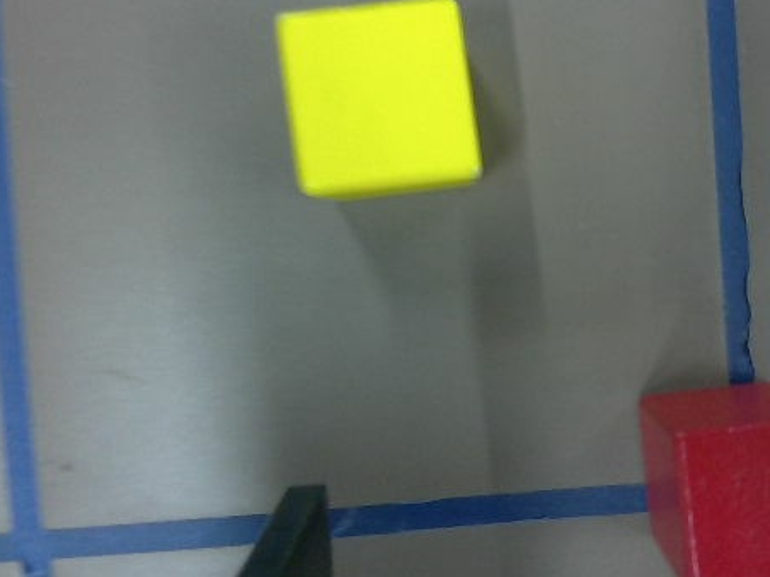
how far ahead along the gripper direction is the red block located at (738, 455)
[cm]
6.2 cm

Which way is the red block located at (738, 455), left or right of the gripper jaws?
right

